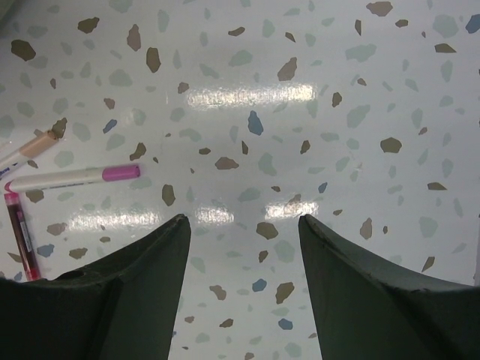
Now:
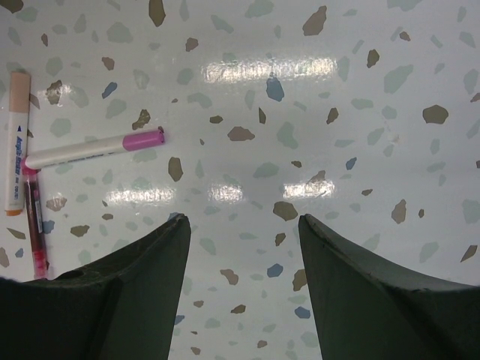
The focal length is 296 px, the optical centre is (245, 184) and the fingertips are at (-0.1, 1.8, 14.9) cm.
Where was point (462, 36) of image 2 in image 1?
[407, 82]
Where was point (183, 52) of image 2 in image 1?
[175, 94]
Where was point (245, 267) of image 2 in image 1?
[232, 283]
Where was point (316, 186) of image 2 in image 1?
[294, 208]
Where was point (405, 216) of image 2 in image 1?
[371, 232]
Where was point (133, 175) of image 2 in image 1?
[130, 201]
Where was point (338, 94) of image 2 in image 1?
[309, 128]
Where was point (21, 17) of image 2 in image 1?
[33, 64]
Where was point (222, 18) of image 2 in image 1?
[209, 66]
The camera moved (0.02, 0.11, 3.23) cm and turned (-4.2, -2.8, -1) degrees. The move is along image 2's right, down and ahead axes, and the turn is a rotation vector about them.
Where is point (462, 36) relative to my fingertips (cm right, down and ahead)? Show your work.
In image 1: (407, 82)
Lens distortion: small
Without the rotation = (407, 82) rotated by (4.2, 2.8, 1) degrees = (433, 57)
Disparity in x = 433 - 462 = -29 px
Pixels from centre = 433 - 245 = 188 px
Depth = (focal length * move right - pixels from centre * move ahead) / disparity = (296 * 0.02 - 188 * 3.23) / (-29) = (5.92 - 607.24) / (-29) = -601.32 / (-29) = 20.7 cm
Right of the camera ~ 15.4 cm
Down from the camera ~ -10.5 cm
Offset = (right, down, depth) - fingertips = (15.4, -10.5, 20.7) - (-0.1, 1.8, 14.9) = (15.5, -12.3, 5.8) cm
Between the fingers? no
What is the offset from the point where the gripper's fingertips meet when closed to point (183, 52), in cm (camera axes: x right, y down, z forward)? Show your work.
In image 1: (175, 94)
Lens distortion: small
Without the rotation = (175, 94) rotated by (4.2, 2.8, 1) degrees = (190, 70)
Disparity in y = 70 - 52 = 18 px
Pixels from centre = 70 - 184 = -114 px
Depth = (focal length * move down - pixels from centre * move ahead) / disparity = (296 * 0.11 - (-114) * 3.23) / 18 = (32.56 - (-368.22)) / 18 = 400.78 / 18 = 22.3 cm
Right of the camera ~ -4.8 cm
Down from the camera ~ -10.1 cm
Offset = (right, down, depth) - fingertips = (-4.8, -10.1, 22.3) - (-0.1, 1.8, 14.9) = (-4.7, -11.9, 7.4) cm
Between the fingers? no
